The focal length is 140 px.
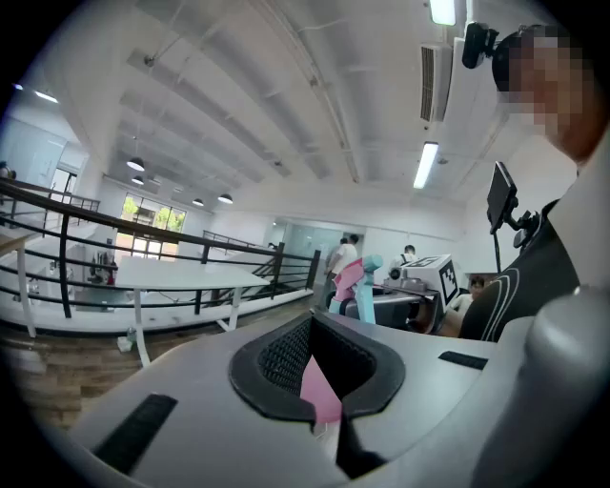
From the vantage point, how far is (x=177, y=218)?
18.354 feet

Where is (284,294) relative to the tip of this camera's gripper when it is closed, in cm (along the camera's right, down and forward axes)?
(-54.0, 113.7, 306.1)

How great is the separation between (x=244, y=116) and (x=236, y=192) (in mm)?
4099

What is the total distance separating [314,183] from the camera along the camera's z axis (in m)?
4.554

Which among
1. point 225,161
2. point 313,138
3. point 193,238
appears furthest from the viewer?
point 225,161

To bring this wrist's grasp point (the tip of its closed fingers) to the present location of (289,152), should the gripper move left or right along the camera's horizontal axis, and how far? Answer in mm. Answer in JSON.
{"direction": "left", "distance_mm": 545}

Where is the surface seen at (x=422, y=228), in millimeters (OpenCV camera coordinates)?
(2806, -365, 2967)

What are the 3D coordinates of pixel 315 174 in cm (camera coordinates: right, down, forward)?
(22.5, -211.8, 420.5)

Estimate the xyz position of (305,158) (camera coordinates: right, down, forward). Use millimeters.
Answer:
(-61, -2281, 3554)

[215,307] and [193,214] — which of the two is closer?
[215,307]

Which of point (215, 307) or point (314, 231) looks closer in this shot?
point (215, 307)

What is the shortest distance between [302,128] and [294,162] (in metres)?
1.542

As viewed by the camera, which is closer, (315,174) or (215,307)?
(215,307)

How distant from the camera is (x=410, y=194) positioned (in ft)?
10.601

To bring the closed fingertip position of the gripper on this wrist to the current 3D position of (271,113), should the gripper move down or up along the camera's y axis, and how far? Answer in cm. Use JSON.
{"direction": "up", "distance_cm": 262.7}

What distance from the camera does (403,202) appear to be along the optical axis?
3282mm

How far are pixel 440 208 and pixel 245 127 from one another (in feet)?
17.710

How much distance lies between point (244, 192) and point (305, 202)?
3.251 metres

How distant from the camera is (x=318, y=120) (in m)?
2.372

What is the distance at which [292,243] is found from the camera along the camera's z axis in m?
6.294

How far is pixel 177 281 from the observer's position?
72.7 cm

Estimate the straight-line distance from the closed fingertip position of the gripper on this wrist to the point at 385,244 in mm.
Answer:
3730

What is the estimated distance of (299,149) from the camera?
3.276m

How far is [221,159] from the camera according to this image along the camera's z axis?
4.090 meters

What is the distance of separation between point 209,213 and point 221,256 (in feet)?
8.363

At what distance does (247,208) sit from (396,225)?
537.5 centimetres

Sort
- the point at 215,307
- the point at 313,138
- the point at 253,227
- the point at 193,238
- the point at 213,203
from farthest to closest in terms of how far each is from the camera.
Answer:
the point at 213,203 > the point at 253,227 > the point at 313,138 > the point at 215,307 > the point at 193,238
